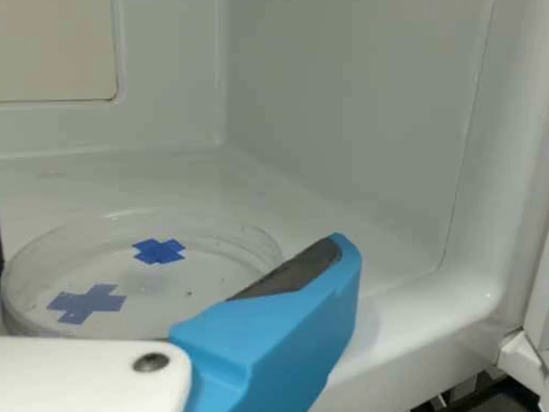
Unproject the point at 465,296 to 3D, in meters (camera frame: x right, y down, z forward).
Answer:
(0.082, 0.039, 0.199)

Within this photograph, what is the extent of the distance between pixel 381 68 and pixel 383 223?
8.0 cm

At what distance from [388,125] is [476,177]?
2.24 inches

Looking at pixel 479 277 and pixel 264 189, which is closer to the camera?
pixel 479 277

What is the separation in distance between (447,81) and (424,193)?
0.052 m

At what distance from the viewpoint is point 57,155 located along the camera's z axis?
356 mm

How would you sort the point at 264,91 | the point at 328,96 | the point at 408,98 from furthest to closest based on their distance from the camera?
the point at 264,91 > the point at 328,96 > the point at 408,98

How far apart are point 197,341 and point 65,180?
27.9 cm

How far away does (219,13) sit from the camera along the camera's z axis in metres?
0.363

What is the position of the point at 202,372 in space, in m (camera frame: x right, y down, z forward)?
(-0.011, 0.025, 0.074)

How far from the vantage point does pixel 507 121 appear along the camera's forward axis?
0.172 meters

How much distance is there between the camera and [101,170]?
342 mm

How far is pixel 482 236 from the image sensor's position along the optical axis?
0.191 meters

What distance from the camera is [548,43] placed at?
15.4cm

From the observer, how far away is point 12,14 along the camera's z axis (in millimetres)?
310

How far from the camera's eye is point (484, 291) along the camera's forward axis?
7.65 inches

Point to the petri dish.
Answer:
(177, 286)

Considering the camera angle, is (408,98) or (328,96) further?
(328,96)
